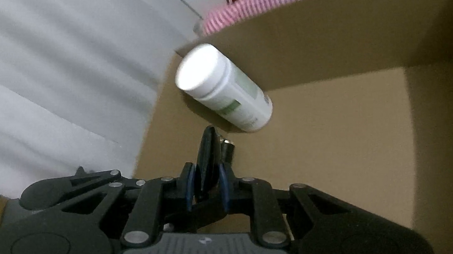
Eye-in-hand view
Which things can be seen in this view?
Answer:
A white bottle, a cardboard box, a black gripper, pale draped fabric and something pink and striped or checked.
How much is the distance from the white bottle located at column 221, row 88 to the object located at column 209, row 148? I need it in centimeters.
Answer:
8.8 cm
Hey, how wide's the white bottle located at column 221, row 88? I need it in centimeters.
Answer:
5.2 cm
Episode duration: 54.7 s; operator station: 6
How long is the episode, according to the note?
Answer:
54.7 s
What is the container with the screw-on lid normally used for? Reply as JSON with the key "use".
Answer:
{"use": "holding small items such as pills or supplements"}
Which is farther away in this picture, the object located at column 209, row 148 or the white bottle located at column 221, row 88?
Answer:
The white bottle
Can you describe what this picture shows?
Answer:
A black robotic gripper reaches into a cardboard box towards a white bottle lying in its corner, with pale draped fabric outside the box.
